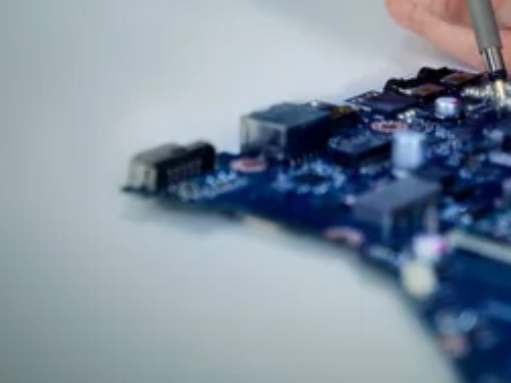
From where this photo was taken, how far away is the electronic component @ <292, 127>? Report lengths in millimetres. 503 millimetres
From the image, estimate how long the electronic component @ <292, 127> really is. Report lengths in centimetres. 2.2 centimetres
